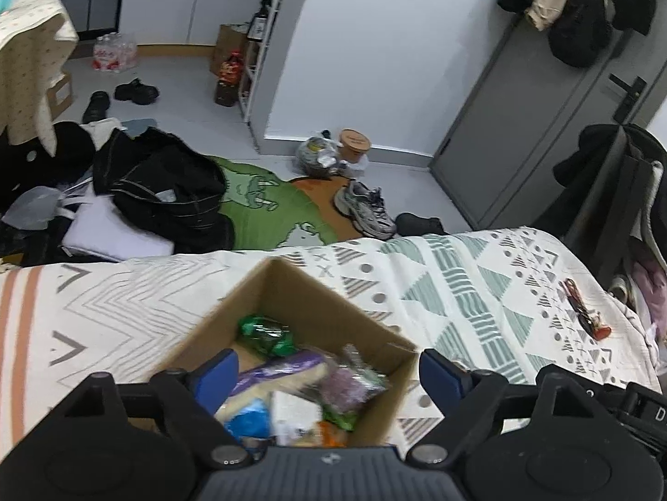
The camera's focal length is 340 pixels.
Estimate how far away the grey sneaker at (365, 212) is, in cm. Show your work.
True size: about 14.1 cm
Edges: (353, 225), (381, 197)
Size in pixels = sqrt((381 - 353)^2 + (225 - 197)^2) = 40 px
Distance from the camera = focal length * true size / size in pixels = 340 * 14.1 / 40 = 119.8 cm
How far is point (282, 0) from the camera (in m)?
0.990
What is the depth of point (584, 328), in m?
0.526
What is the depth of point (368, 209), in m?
1.151
